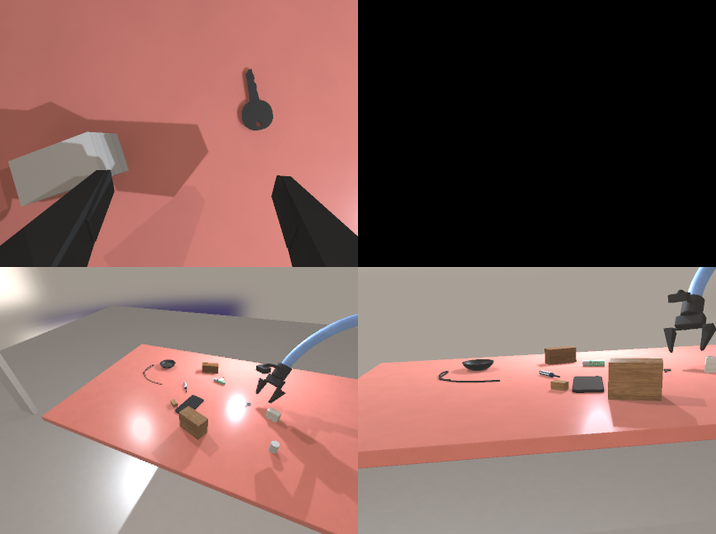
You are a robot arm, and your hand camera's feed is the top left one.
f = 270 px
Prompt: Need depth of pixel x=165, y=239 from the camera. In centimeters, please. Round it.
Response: 20

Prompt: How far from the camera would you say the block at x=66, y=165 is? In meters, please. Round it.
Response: 0.17

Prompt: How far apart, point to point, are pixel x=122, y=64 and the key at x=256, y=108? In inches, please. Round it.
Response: 4

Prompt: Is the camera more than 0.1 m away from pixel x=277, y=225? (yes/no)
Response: yes

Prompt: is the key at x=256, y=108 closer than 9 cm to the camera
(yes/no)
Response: no

